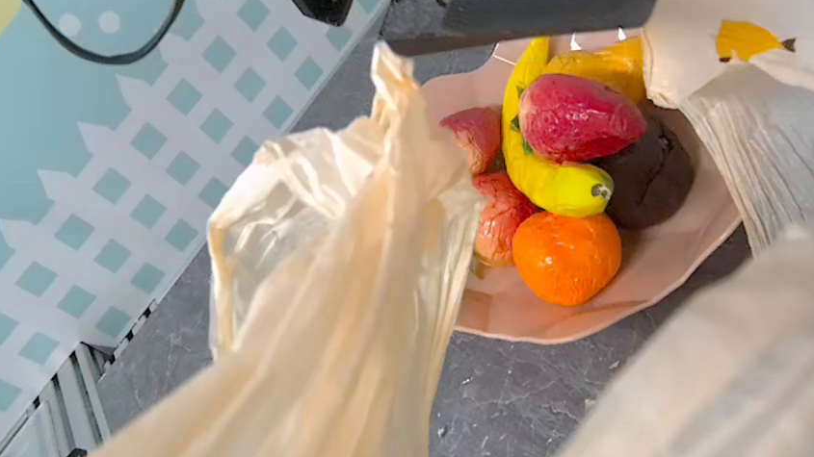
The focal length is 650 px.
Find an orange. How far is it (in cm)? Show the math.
Position in the image: (567, 259)
Opposite edges: (511, 258), (620, 260)
Span in pixels = sqrt((620 - 511)^2 + (260 - 258)^2) = 109 px
Physical span ≈ 5.9 cm
Depth = focal length * physical span / span in pixels = 650 * 5.9 / 109 = 35.2 cm
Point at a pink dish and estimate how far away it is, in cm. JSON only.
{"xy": [534, 321], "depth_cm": 35.8}
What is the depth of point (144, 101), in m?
0.699
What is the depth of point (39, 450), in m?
0.659
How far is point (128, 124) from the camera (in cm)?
69.6
